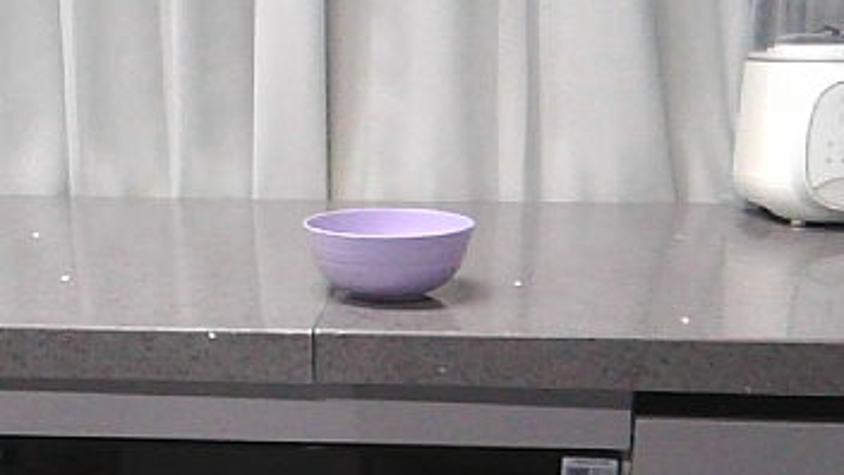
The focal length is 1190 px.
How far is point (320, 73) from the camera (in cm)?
141.0
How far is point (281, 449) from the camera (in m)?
0.879
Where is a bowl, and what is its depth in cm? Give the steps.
Location: (384, 255)
Endpoints: (312, 253), (463, 253)
Size in the image = 463 − 312 = 151 px
Physical size ≈ 11.4 cm
Depth = focal length × physical size ÷ size in the image = 1190 × 11.4 ÷ 151 = 89.8 cm
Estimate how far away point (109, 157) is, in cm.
147.4
